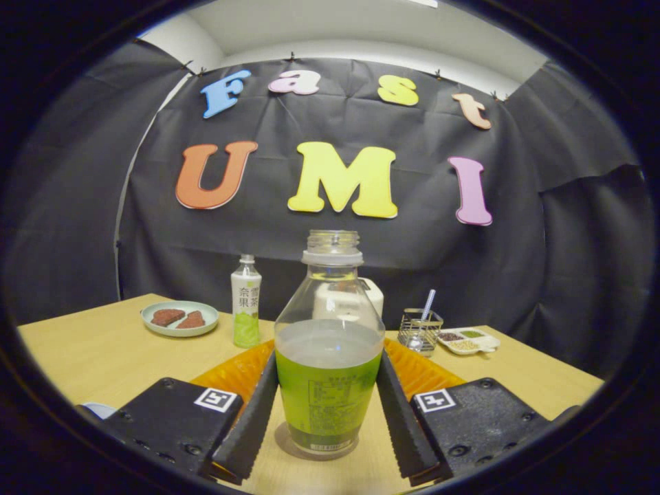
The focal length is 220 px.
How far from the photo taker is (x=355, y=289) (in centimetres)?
11.5

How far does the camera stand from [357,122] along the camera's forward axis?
69.7 cm

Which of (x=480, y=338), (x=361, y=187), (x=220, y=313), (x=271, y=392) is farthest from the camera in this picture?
(x=361, y=187)

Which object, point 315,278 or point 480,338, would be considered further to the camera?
point 480,338

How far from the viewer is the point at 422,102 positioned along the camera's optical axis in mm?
703

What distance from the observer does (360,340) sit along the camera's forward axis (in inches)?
3.92

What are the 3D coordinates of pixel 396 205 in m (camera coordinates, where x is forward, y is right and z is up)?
(0.670, 0.210, 0.154)

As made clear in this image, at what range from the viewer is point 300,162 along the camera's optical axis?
2.232ft

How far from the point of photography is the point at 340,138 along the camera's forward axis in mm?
691

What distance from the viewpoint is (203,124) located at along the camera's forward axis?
26.80 inches

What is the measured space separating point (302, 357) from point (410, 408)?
59 mm

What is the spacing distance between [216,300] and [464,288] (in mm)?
827

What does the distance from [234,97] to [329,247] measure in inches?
41.74

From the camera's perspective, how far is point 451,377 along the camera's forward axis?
7.8cm

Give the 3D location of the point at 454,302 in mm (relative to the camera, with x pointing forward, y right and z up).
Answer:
(642, 422, -210)

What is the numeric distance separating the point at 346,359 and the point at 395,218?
0.62 m

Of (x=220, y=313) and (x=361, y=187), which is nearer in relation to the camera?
(x=220, y=313)
